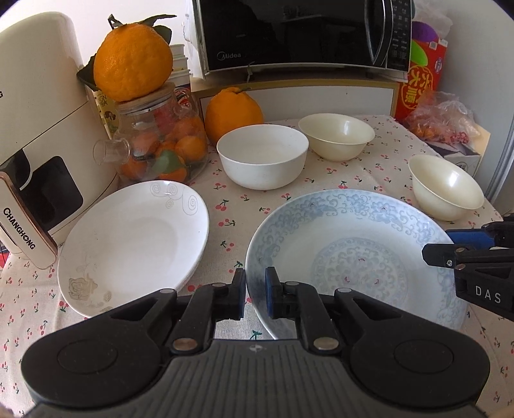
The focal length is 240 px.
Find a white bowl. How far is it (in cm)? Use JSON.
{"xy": [262, 154], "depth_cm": 31.2}
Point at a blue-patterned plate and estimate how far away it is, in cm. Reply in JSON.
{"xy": [353, 257], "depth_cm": 19.0}
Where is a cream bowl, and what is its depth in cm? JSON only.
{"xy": [336, 135], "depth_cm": 35.0}
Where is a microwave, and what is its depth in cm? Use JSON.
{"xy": [302, 32], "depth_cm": 31.7}
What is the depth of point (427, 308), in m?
0.13
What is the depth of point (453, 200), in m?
0.24
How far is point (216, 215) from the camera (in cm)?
25.1
